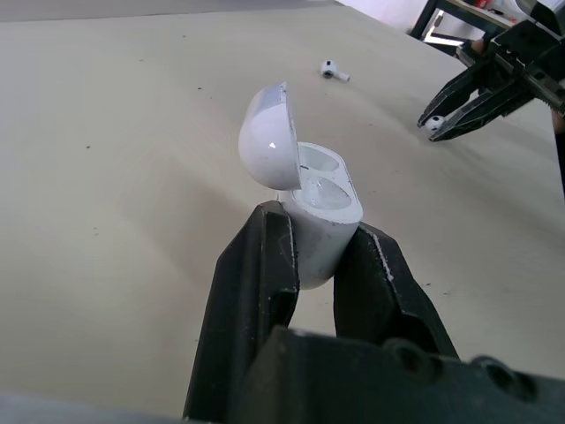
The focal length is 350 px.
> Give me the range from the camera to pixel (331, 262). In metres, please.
0.083 metres
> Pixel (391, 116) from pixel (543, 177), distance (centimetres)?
14.0 centimetres
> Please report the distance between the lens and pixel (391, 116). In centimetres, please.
29.3 centimetres
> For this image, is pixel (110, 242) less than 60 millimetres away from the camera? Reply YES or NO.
NO
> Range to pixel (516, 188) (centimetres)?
26.2 centimetres
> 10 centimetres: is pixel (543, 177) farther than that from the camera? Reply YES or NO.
YES
